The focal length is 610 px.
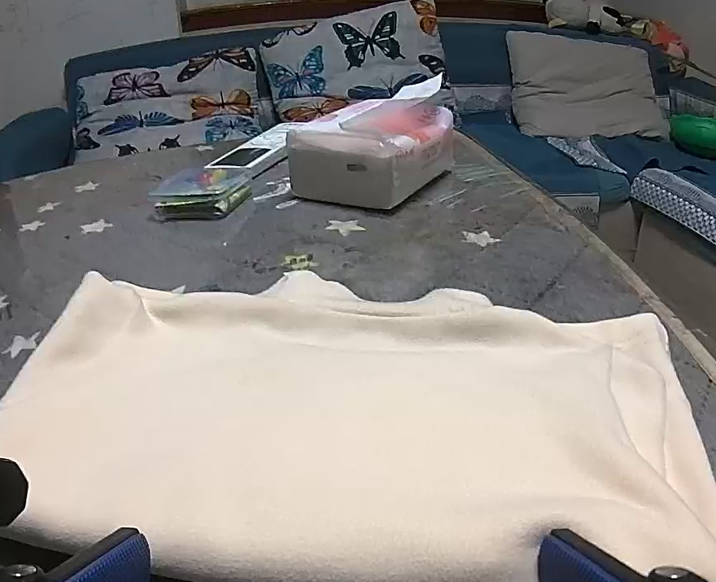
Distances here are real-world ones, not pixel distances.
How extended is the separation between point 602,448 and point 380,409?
7.6 centimetres

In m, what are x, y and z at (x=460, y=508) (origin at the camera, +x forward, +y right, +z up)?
(0.159, 0.029, -0.060)

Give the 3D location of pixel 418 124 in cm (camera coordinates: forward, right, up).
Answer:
(45.2, 4.6, 12.9)

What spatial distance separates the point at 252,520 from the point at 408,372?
9.0 centimetres

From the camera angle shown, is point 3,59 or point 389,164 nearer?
point 389,164

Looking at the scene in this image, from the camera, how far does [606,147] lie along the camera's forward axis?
184.5cm

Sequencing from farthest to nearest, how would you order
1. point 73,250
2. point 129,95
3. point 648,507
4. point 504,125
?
1. point 504,125
2. point 129,95
3. point 73,250
4. point 648,507

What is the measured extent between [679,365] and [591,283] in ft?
0.27

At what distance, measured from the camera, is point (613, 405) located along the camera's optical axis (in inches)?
8.04

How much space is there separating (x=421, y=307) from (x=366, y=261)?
10.5 cm

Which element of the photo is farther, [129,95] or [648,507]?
[129,95]

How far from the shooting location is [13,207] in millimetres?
522

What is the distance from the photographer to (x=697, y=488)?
177mm

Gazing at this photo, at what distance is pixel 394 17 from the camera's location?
1934 mm

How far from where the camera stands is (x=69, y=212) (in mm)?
482

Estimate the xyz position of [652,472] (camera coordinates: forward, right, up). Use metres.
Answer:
(0.168, 0.093, -0.054)

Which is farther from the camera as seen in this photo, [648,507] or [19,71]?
[19,71]

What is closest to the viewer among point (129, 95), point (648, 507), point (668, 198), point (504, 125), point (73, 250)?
point (648, 507)

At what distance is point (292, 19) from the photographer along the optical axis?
223.2 cm

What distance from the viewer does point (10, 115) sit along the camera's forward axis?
1982 mm

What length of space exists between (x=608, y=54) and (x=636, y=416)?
2271 millimetres

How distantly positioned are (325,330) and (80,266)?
0.711 feet

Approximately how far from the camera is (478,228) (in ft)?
1.33
